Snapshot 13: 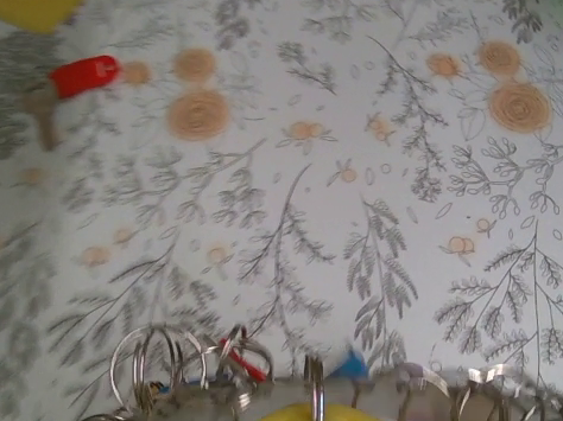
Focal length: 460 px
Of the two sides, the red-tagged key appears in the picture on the left.
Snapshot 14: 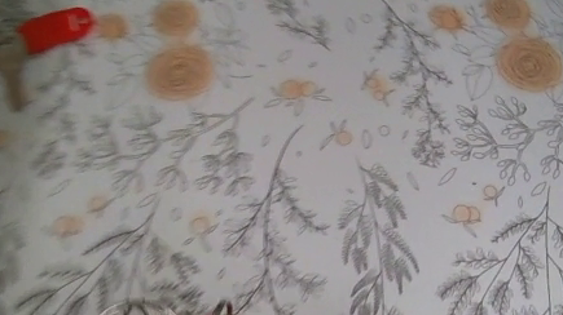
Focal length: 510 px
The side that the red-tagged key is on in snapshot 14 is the left.
